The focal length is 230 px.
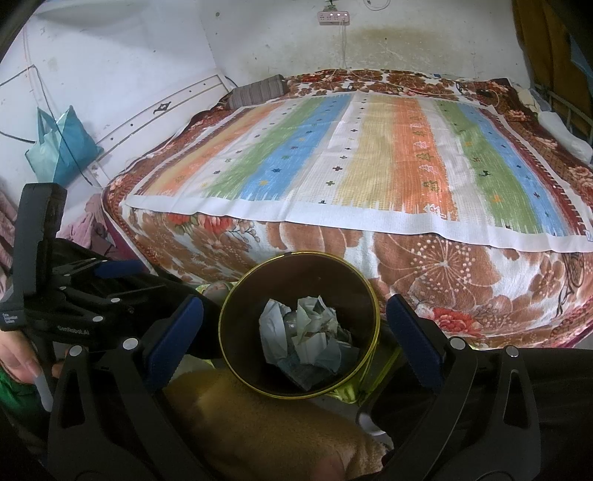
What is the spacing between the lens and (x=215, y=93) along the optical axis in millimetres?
1376

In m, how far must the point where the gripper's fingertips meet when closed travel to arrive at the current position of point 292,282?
0.318

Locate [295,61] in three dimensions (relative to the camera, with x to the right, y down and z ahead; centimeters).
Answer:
(1.1, -112.8, 117.2)

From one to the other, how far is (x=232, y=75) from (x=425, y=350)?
191.6 centimetres

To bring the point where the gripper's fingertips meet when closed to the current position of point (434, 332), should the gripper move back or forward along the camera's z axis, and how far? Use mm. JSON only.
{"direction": "back", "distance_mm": 53}

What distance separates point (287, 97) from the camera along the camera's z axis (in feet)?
3.639

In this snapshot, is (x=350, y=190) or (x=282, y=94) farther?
(x=282, y=94)

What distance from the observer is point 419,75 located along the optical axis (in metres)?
0.874

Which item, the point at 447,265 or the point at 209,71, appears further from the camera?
the point at 209,71

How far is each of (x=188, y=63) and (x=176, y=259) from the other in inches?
55.25

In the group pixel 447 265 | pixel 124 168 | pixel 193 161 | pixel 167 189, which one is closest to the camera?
pixel 447 265

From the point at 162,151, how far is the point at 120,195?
1.147 feet

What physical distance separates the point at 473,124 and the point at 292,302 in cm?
81.3

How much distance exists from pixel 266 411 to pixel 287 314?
23.0 cm

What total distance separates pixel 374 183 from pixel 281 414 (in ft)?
1.341

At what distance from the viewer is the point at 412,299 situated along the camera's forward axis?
341 mm

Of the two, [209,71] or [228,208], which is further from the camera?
[209,71]

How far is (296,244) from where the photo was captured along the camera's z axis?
1.303ft

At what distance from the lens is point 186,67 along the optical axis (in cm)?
114.6

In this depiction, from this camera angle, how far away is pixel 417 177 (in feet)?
1.258

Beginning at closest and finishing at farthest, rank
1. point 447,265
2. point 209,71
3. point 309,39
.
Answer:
point 447,265 < point 309,39 < point 209,71

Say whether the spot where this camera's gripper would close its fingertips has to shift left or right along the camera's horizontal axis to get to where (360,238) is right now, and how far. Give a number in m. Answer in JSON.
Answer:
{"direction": "right", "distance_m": 0.102}

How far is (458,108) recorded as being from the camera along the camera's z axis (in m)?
0.644

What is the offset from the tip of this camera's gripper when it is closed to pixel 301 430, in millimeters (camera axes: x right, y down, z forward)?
(9, 217, 85)

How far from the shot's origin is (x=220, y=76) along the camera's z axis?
1381 mm

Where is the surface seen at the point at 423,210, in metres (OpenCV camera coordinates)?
(0.207, -0.039, 0.322)

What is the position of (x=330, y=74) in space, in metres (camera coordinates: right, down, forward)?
(0.222, -0.972, 1.127)
